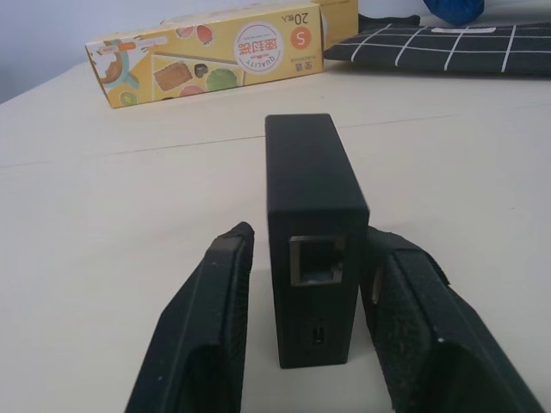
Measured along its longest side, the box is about 77 mm.
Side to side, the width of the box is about 21 mm.
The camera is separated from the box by 73 mm.
